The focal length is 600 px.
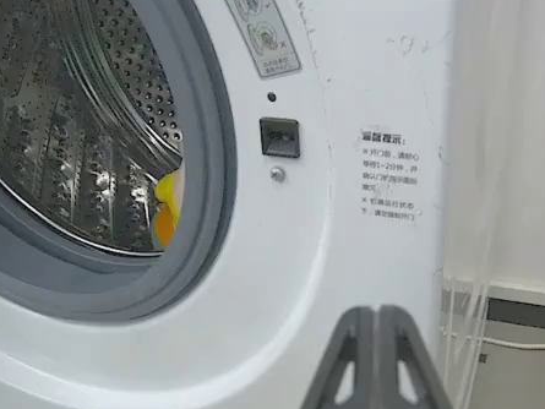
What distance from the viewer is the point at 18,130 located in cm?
61.3

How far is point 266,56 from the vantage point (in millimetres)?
331

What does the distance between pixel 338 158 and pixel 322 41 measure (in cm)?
5.7

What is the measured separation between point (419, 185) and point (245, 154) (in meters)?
0.110

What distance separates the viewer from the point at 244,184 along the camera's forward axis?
372mm

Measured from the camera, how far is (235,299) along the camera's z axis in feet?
1.357

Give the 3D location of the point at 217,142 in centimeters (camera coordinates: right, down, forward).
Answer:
(-3.1, -3.5, 36.4)

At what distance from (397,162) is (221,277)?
164mm

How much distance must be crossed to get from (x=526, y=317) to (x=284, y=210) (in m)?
0.662

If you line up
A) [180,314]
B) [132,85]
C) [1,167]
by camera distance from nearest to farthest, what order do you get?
[180,314] < [1,167] < [132,85]

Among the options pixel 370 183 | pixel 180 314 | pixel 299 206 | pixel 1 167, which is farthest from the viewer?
pixel 1 167

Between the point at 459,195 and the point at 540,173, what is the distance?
522mm

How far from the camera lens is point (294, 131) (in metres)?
0.339

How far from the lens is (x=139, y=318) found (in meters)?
0.471

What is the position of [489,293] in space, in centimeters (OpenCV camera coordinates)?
(33.2, 13.4, 88.3)

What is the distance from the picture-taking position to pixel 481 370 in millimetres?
820

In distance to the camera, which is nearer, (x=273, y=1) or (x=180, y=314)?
(x=273, y=1)

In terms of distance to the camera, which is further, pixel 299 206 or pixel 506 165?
pixel 506 165

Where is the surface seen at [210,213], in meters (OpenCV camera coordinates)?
(-0.039, 0.007, 0.388)

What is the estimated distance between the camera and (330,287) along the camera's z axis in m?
0.349

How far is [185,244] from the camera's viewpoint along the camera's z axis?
0.406 meters

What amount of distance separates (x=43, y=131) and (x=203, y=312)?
297 millimetres

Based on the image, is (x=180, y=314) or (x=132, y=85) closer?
(x=180, y=314)
